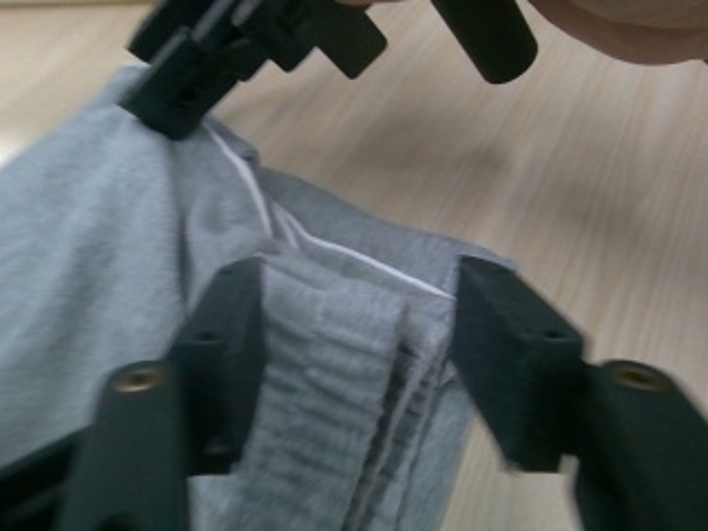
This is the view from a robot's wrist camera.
The distance from the camera to pixel (x=397, y=153) is 23 centimeters.
From the lens, pixel (x=67, y=23) is about 26 centimeters away.
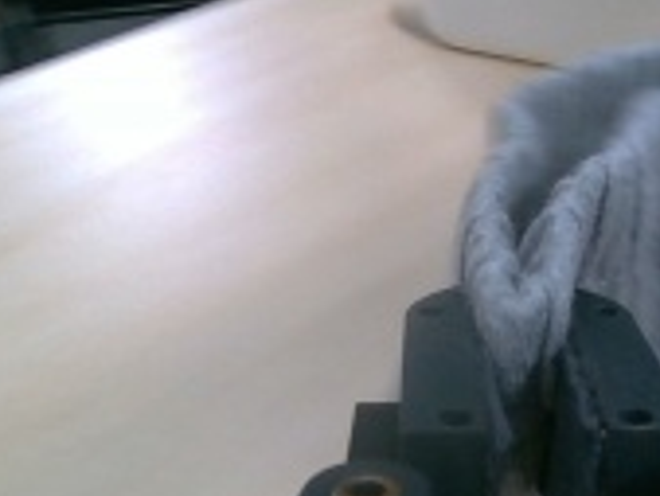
The distance from the camera to pixel (x=540, y=41) is 46 centimeters.
From the lens, pixel (x=451, y=330) is about 9 centimeters away.
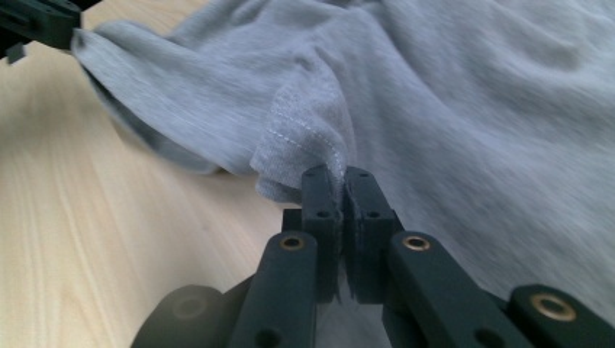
The distance from the camera to pixel (x=97, y=118) is 25 centimeters.
From the lens, pixel (x=306, y=254) is about 6 centimeters away.
